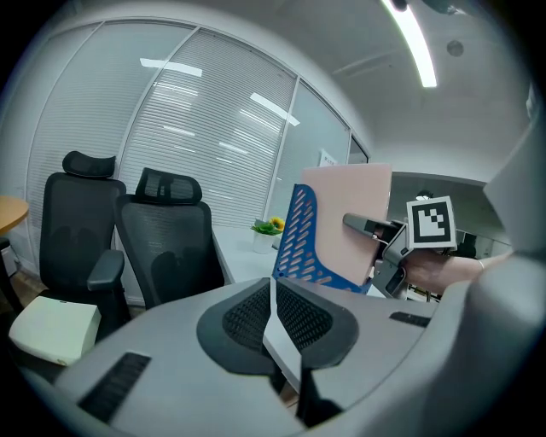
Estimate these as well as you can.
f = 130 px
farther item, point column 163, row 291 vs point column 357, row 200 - point column 163, row 291
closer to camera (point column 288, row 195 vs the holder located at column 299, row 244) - the holder located at column 299, row 244
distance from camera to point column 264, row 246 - 554 millimetres
